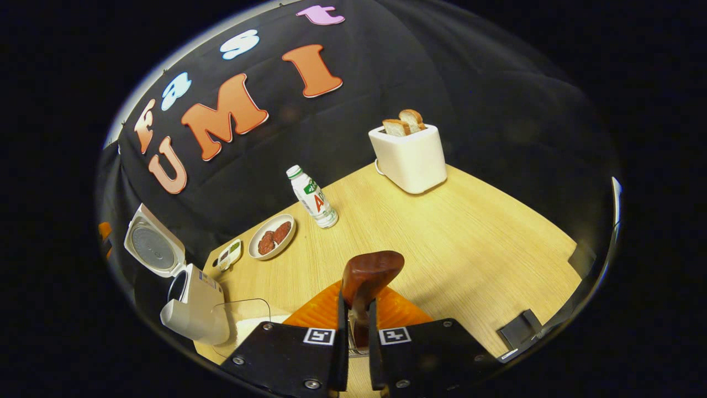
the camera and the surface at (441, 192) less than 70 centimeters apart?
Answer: Yes
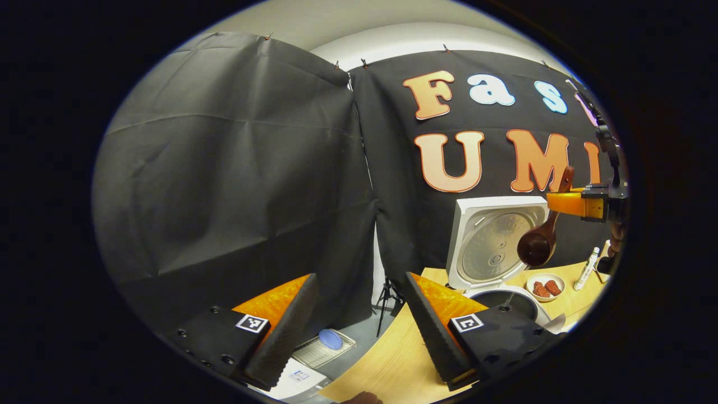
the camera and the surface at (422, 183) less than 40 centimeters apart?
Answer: No
